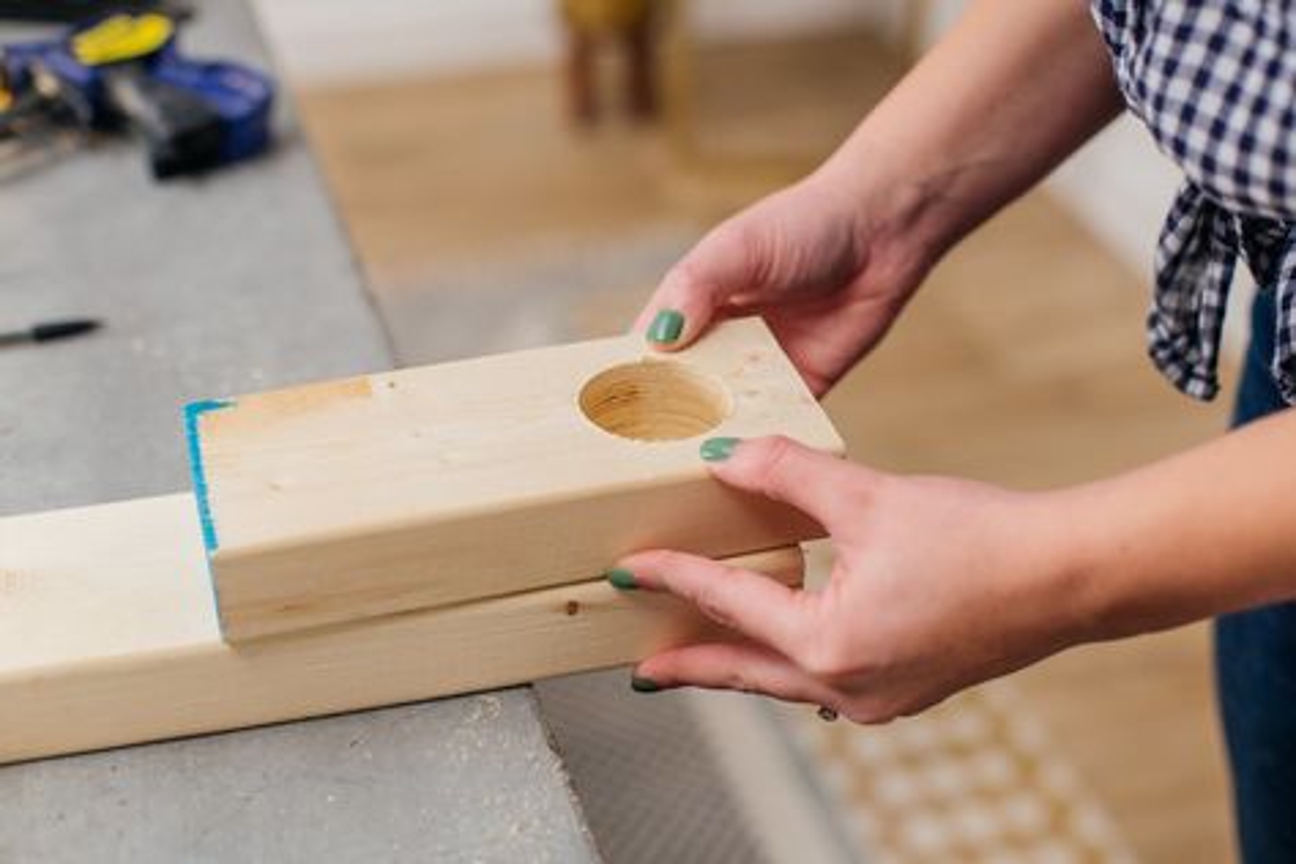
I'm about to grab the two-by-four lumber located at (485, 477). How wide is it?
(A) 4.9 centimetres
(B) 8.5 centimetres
(B) 8.5 centimetres
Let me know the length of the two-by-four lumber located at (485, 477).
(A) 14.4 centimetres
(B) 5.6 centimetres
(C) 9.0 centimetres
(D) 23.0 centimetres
(D) 23.0 centimetres
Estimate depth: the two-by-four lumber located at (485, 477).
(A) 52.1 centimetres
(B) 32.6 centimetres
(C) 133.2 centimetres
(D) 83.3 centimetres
(D) 83.3 centimetres
